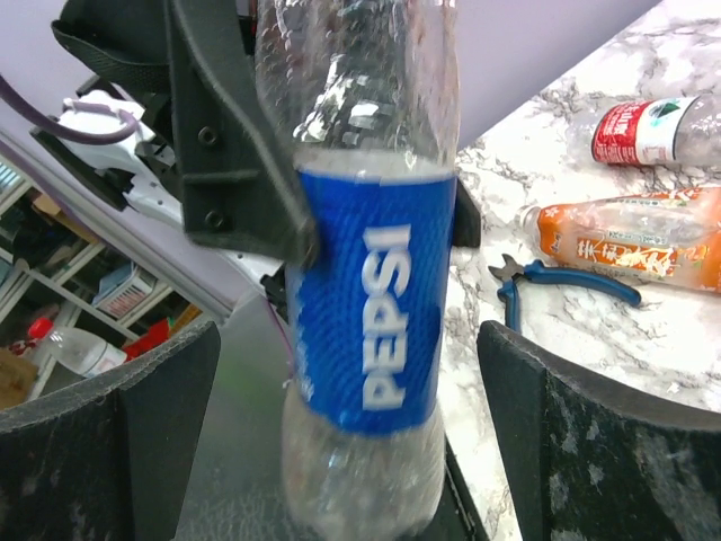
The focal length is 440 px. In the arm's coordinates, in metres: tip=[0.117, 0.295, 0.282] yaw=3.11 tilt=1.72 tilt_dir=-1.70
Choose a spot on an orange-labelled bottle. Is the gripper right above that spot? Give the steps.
Orange-labelled bottle: at (631, 242)
Spot straight below the gripper: (346, 331)
Error right in the picture: about 0.136 m
Error up in the picture: about 0.207 m
Picture right, in the arm's axes = (cos(yaw), sin(yaw)) = (cos(3.11), sin(3.11)) = (-1.000, 0.032)
Picture up, in the arm's axes = (-sin(yaw), cos(yaw)) = (-0.032, -1.000)
Move = error right * picture right + error up * picture up = 0.136 * (-1.000, 0.032) + 0.207 * (-0.032, -1.000) = (-0.143, -0.203) m
Goal = tip + move = (0.117, 0.295) + (-0.143, -0.203) = (-0.026, 0.092) m
Length of the move = sqrt((-0.143)^2 + (-0.203)^2) = 0.248 m
Lined up (within 0.02 m)? 0.248 >= 0.02, so no
